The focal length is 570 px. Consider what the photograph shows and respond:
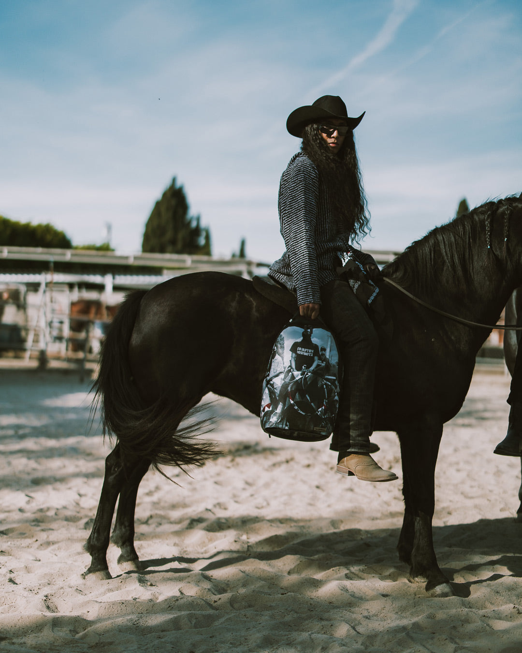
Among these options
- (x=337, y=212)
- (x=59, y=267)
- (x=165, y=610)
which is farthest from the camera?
(x=59, y=267)

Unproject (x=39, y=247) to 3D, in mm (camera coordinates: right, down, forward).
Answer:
(-11523, -4084, 29781)

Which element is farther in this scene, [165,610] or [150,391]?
[150,391]

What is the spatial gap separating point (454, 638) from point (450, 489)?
2883 mm

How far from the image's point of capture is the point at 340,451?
3010mm

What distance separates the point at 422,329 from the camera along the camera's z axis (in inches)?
122

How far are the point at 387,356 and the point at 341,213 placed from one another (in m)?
0.82

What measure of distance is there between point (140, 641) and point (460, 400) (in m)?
1.94

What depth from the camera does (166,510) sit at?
442cm

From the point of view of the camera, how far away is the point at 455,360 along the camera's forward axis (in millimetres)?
3066

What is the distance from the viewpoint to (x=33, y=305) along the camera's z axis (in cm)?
1438

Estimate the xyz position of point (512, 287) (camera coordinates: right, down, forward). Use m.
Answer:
(1.38, -0.22, 3.14)

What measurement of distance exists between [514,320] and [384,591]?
2202 millimetres

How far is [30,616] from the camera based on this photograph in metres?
2.49

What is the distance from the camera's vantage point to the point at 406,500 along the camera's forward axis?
11.3ft

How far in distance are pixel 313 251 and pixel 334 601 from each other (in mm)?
1722

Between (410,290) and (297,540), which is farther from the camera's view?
(297,540)

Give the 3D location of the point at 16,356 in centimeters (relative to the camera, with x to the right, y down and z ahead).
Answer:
(-760, 92, 1781)

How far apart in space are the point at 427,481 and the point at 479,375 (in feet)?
45.8

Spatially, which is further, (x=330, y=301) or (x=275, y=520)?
(x=275, y=520)

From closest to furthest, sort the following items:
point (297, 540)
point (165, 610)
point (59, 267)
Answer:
1. point (165, 610)
2. point (297, 540)
3. point (59, 267)

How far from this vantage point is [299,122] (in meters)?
3.15

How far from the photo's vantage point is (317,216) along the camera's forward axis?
3.08 m
